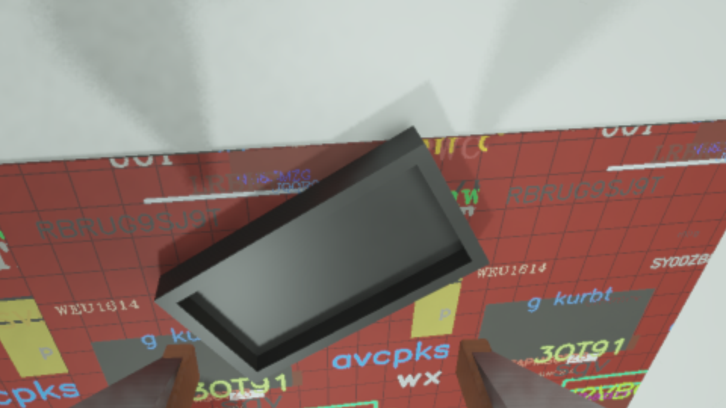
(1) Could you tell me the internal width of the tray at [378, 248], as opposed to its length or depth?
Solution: 4.6 centimetres
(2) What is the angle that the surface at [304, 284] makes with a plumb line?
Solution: 90 degrees
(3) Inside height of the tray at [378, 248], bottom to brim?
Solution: 0.8 centimetres
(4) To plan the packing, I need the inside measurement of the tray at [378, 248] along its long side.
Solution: 9.2 centimetres
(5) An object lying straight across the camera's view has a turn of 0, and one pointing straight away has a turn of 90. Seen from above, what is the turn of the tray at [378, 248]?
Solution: 29 degrees
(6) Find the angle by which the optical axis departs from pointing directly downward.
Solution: 34 degrees
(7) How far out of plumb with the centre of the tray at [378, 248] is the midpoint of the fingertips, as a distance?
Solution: 0.4 centimetres
